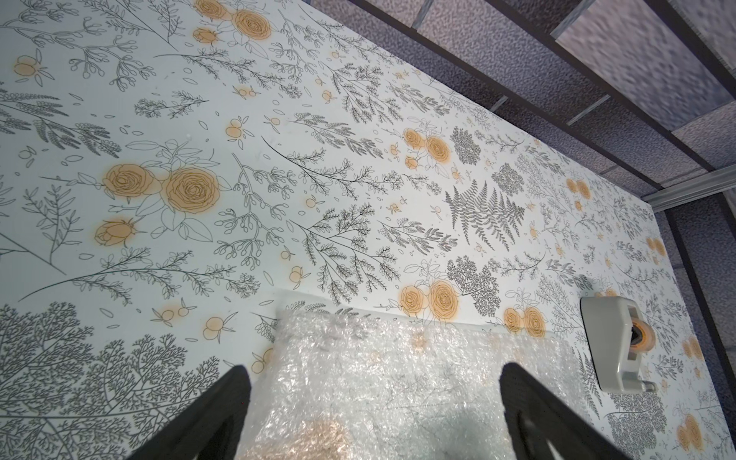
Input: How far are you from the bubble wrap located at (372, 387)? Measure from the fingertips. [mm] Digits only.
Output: 149
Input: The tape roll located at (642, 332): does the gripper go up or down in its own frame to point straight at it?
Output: down
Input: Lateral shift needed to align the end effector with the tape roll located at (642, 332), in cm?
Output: right: 35.3
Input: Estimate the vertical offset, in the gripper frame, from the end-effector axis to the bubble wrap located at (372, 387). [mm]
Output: down: 126
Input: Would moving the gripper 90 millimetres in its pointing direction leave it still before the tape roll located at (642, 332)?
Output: Yes
